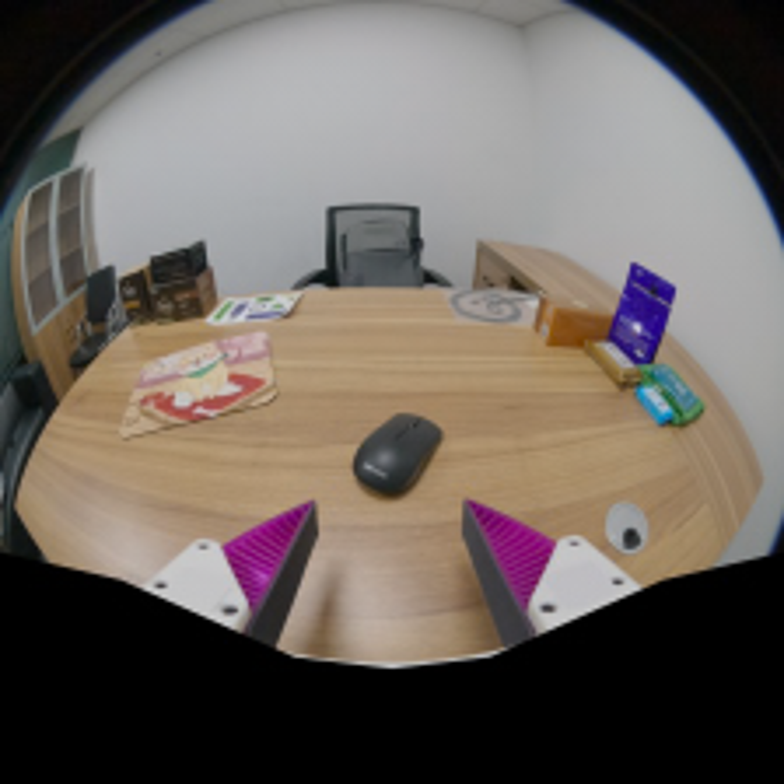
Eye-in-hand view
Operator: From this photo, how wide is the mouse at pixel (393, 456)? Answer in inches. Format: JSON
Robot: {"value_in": 2.3}
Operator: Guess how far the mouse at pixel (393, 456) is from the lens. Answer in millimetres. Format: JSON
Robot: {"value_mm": 273}
